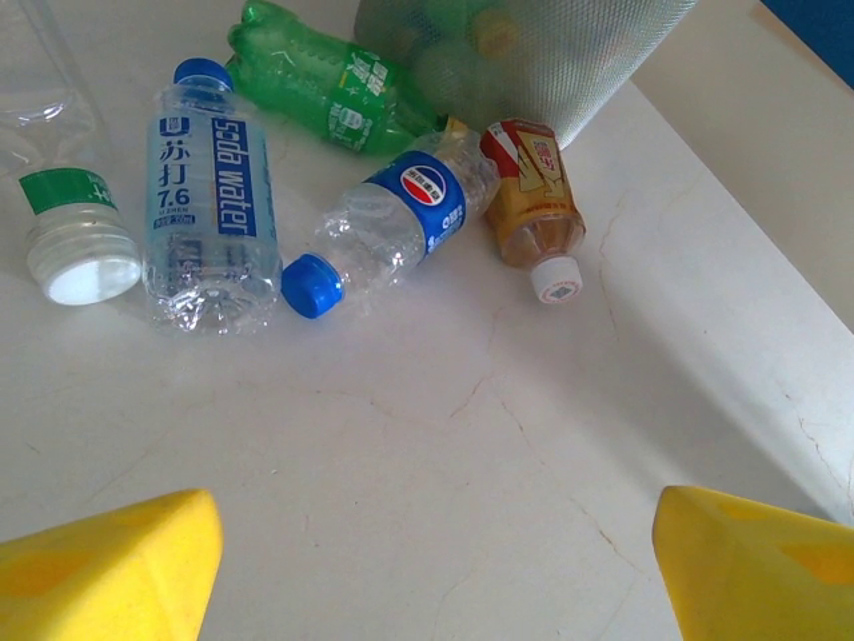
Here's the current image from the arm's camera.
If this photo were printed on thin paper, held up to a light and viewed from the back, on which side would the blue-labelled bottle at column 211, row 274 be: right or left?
right

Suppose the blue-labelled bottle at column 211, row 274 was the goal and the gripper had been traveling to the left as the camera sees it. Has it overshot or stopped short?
stopped short

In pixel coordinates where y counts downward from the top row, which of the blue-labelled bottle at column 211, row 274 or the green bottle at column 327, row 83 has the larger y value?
the blue-labelled bottle

